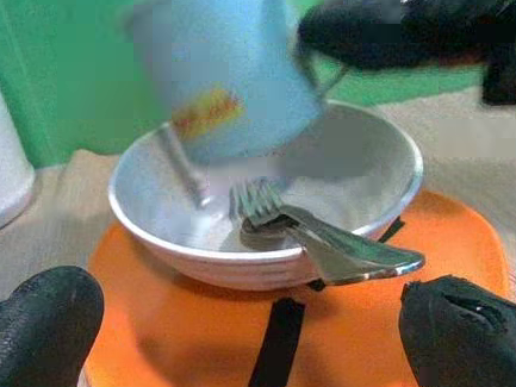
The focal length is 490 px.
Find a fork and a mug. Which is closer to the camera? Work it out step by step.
Fork: pixel (261, 204), depth ≈ 25.2 cm
Mug: pixel (211, 31), depth ≈ 19.5 cm
Compare the depths: 19.5 < 25.2
Answer: mug
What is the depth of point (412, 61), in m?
0.180
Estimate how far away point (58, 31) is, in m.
0.364
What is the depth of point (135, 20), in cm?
20.4
